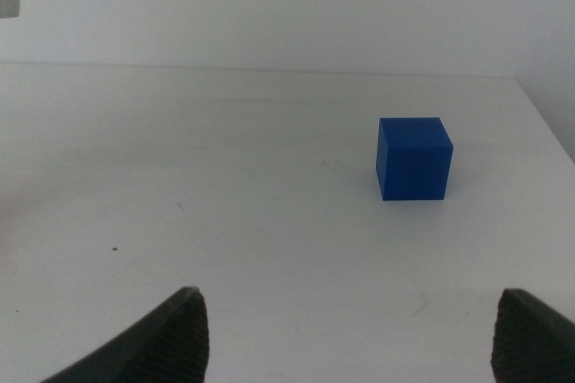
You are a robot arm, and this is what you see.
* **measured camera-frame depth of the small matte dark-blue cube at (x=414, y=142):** 37.6 centimetres
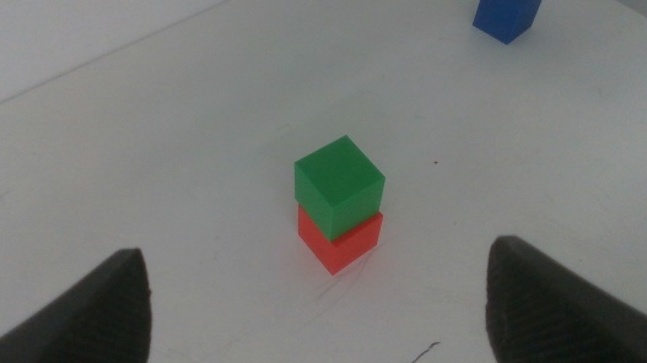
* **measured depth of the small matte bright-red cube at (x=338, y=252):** 44.6 centimetres
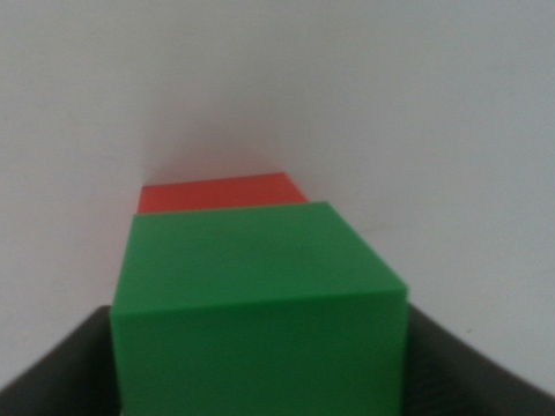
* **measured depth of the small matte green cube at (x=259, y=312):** 9.8 centimetres
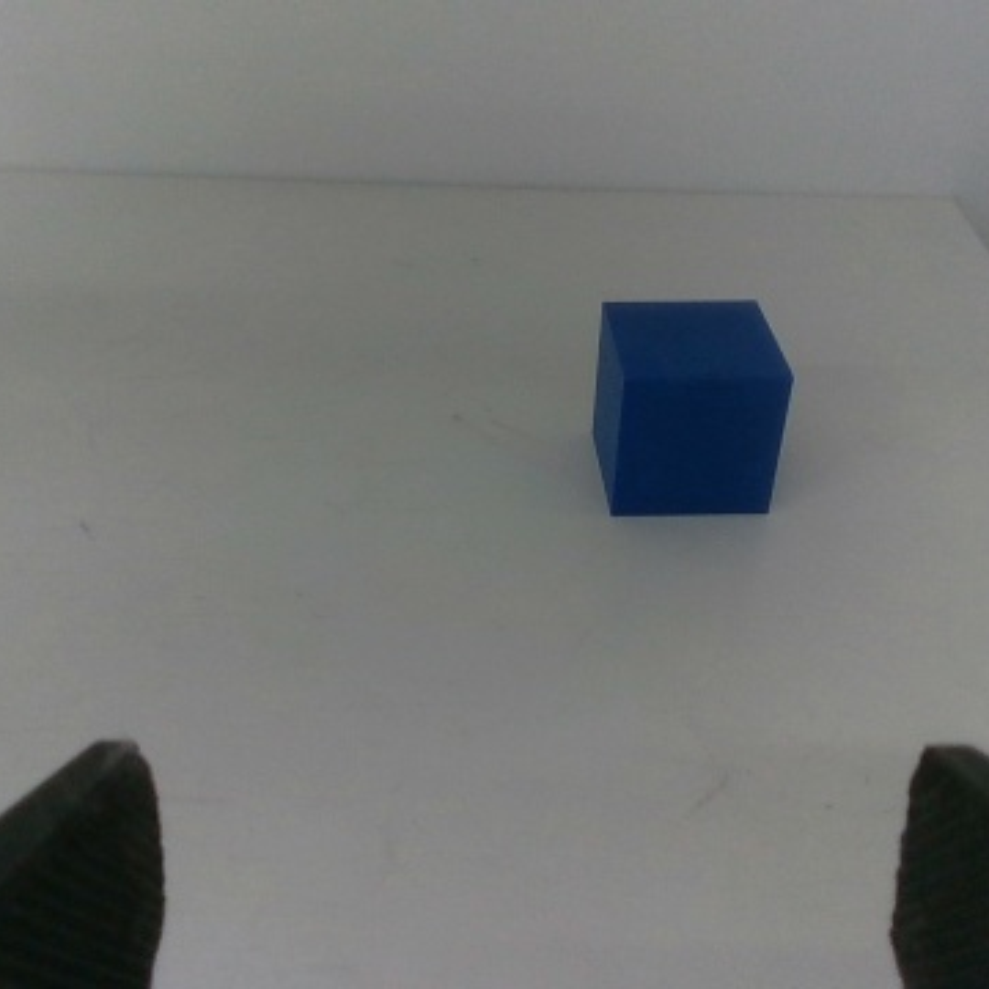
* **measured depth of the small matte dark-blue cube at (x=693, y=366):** 37.4 centimetres
